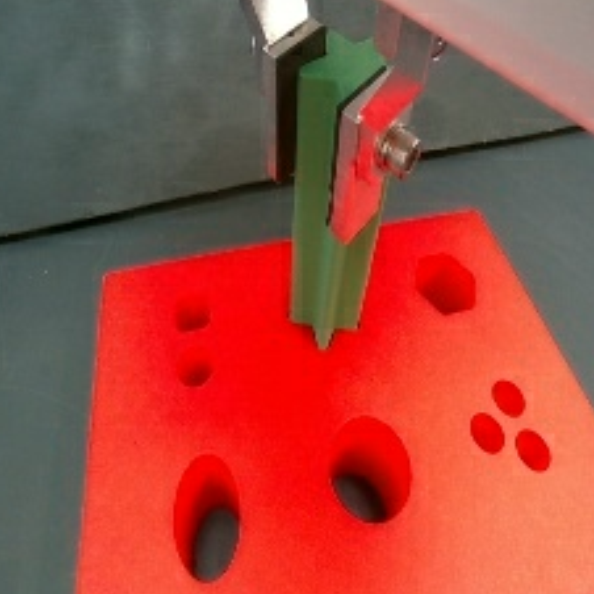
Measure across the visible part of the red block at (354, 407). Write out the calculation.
Physical size ≈ 23.0 cm
Edge pixels: (95, 407), (590, 407)
Size in pixels = 590 - 95 = 495 px
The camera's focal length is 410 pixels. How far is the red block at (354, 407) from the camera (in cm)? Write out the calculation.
Distance = focal length · physical size / size in pixels = 410 · 23.0 / 495 = 19.1 cm
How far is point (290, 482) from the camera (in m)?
0.171
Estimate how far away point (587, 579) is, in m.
0.157
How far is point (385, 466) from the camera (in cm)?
19.6
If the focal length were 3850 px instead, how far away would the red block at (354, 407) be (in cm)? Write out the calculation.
Distance = focal length · physical size / size in pixels = 3850 · 23.0 / 495 = 178.9 cm
